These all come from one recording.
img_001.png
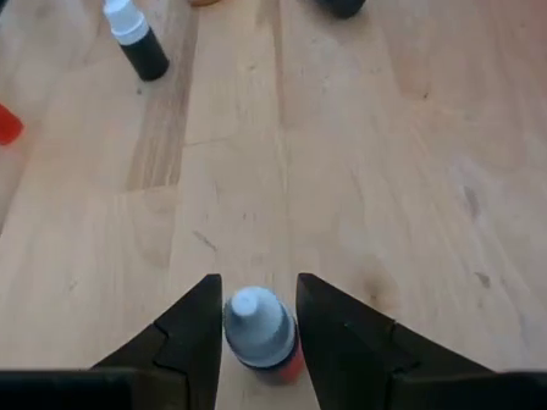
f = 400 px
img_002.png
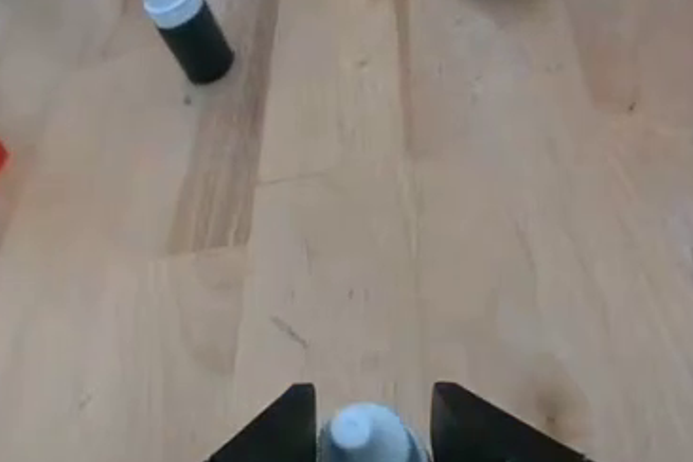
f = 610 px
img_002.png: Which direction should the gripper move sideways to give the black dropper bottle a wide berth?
right
